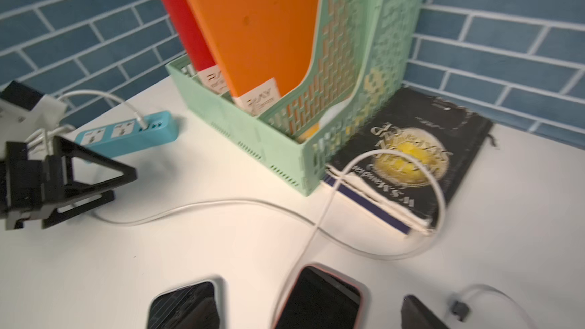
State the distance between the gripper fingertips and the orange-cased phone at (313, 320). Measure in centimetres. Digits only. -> 14.9
